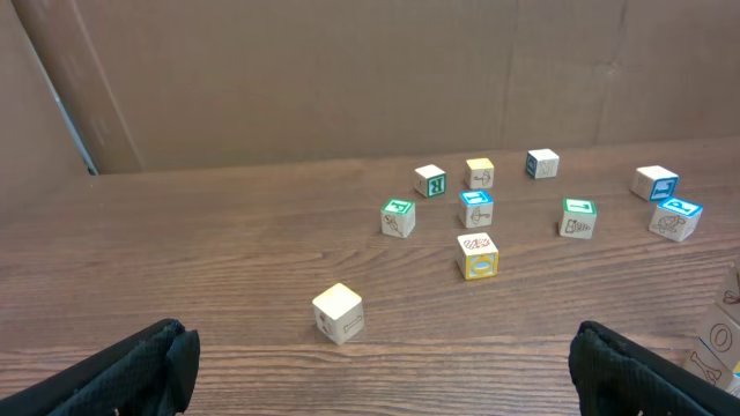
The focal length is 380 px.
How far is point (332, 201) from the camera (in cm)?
50.9
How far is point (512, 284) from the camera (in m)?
0.343
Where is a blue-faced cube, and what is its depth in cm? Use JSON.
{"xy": [676, 215], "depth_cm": 36.7}
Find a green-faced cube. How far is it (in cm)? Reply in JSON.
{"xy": [579, 208], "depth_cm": 38.5}
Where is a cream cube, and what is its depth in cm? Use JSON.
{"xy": [338, 304], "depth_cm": 29.6}
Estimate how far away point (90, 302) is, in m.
0.369
